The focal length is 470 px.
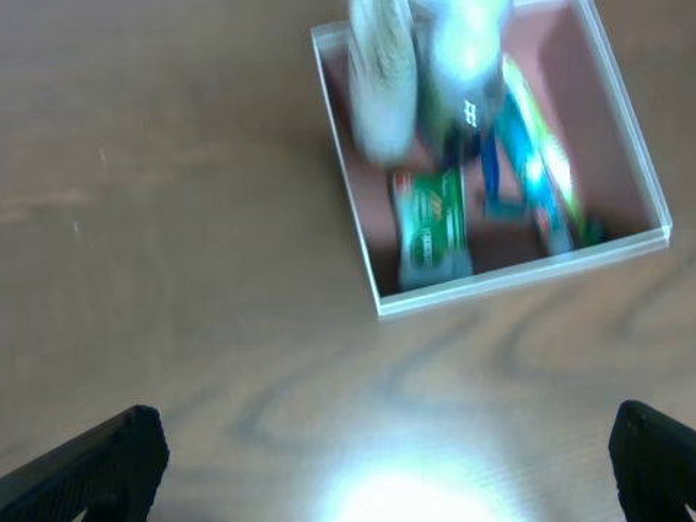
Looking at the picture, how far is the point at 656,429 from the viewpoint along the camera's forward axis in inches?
3.05

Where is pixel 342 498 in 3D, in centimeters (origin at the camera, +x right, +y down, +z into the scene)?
(-0.3, 17.9, 35.5)

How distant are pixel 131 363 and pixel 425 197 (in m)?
0.267

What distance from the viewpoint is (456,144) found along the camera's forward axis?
330 mm

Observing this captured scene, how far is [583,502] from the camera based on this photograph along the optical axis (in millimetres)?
340

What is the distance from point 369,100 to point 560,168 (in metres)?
0.191

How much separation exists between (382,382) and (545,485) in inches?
5.71

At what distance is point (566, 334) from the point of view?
0.361 m

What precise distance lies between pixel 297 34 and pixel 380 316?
262 mm

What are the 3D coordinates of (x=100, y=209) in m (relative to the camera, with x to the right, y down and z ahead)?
(-0.208, -0.044, 0.410)

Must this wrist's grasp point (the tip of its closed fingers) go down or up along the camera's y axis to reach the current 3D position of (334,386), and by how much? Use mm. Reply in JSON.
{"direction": "down", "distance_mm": 64}

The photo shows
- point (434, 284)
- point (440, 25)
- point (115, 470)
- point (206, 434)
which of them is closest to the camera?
point (115, 470)

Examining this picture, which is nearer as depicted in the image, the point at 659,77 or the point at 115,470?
the point at 115,470

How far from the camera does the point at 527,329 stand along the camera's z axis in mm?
364

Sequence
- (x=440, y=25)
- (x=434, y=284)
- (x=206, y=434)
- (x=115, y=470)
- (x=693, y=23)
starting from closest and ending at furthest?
(x=115, y=470)
(x=440, y=25)
(x=434, y=284)
(x=206, y=434)
(x=693, y=23)

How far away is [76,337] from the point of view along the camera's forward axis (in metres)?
0.393

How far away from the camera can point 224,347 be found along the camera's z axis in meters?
0.382

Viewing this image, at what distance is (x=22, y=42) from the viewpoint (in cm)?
44.3

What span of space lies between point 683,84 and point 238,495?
0.500 metres

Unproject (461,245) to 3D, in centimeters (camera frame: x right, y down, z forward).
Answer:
(8.5, -1.1, 34.8)

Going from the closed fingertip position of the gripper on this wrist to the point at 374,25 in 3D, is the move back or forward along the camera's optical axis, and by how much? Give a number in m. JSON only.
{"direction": "forward", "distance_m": 0.130}

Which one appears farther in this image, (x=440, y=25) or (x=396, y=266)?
(x=396, y=266)

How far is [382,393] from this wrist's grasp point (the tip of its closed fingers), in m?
0.280

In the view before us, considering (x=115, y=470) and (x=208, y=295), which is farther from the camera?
(x=208, y=295)

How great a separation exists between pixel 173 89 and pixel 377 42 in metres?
0.263

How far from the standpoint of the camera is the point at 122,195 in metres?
0.411

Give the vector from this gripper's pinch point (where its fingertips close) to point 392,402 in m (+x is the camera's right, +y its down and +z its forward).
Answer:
(0.030, 0.076, 0.268)
